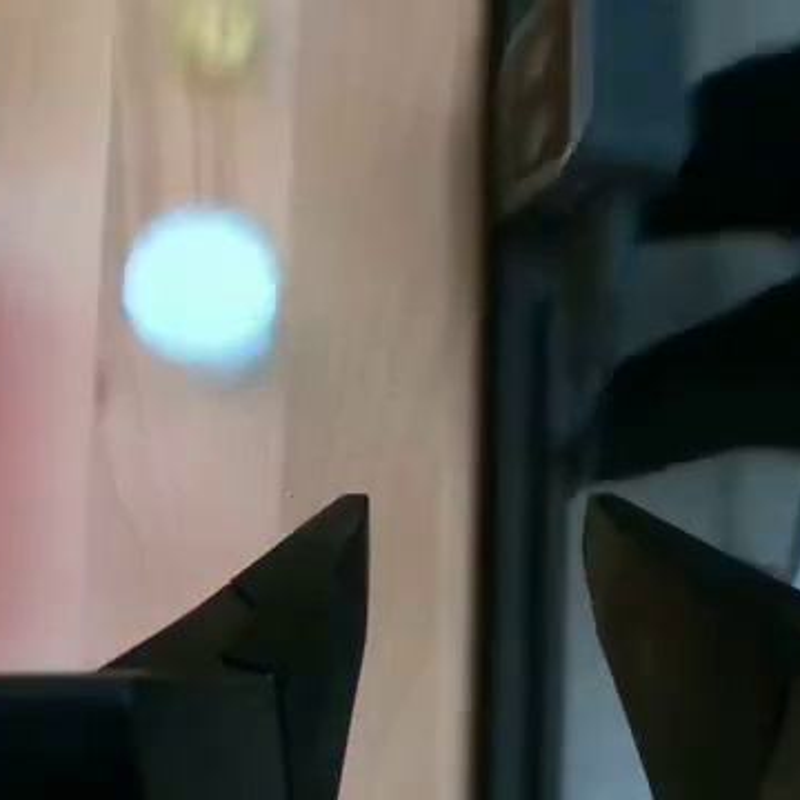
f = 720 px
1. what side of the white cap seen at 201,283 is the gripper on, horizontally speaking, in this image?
Right
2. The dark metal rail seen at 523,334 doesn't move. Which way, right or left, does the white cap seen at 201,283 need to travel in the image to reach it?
Right
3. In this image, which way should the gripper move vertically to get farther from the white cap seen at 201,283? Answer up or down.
Down
